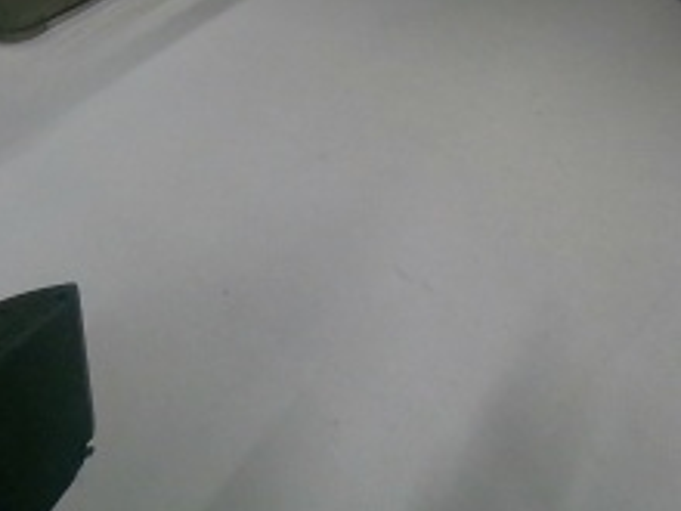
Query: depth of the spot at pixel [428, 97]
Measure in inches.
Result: 8.2
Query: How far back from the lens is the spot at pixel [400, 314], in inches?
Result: 6.2
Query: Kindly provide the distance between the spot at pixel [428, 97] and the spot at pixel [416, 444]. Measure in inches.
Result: 4.4
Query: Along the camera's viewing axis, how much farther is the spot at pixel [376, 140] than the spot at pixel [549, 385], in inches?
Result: 1.7
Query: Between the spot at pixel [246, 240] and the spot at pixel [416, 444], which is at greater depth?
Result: spot at pixel [246, 240]
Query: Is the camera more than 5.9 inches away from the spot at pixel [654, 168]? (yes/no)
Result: yes
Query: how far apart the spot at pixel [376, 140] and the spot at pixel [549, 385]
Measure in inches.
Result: 3.3
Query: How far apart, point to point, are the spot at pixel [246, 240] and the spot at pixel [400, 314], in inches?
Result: 1.7
